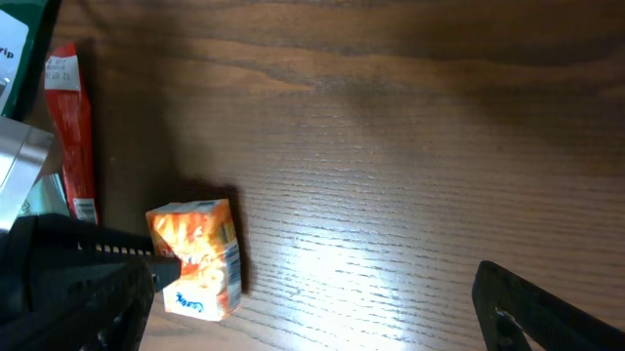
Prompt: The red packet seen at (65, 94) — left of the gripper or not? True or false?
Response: True

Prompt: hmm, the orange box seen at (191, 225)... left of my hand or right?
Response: Left

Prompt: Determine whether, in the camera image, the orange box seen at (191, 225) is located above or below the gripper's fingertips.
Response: Above

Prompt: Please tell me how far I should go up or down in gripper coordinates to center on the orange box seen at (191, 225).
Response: Down: 3.8 cm

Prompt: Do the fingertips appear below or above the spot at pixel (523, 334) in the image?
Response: Above

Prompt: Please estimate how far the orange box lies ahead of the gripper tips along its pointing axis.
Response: Around 9.1 cm

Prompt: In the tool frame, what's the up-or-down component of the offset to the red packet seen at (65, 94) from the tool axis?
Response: Up: 2.9 cm

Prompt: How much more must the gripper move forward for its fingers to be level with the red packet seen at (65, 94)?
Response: Around 16.0 cm

